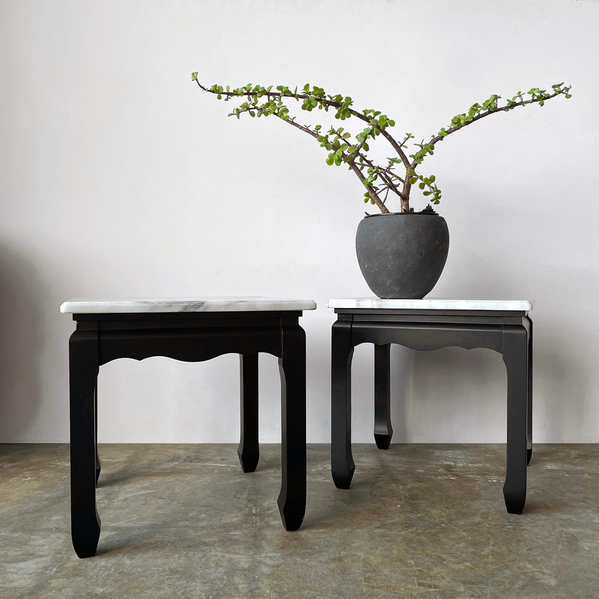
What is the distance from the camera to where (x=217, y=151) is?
2.01 meters

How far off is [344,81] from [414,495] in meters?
1.54

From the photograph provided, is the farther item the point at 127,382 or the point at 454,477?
the point at 127,382

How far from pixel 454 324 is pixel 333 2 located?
1419 millimetres

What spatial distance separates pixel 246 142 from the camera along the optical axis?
2016mm

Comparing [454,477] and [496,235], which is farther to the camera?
[496,235]

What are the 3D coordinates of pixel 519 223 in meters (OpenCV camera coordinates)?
(0.87, -0.30, 2.02)

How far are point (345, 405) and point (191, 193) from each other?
107 cm

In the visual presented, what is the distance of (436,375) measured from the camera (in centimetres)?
203

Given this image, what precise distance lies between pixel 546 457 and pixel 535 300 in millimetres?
605

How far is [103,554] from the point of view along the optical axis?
3.56 feet

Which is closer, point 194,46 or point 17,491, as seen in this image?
point 17,491

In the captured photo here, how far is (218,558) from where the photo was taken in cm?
106

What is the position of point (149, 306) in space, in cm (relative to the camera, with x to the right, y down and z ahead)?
(-32, 2, 108)

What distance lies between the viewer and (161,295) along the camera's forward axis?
2.01m

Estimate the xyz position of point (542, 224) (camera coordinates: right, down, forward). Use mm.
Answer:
(956, -297, 2020)

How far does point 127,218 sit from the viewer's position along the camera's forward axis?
78.9 inches

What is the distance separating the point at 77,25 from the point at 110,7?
0.48 ft

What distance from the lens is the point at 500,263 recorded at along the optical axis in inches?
79.7

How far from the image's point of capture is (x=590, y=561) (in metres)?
1.05

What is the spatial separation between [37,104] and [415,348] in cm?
171
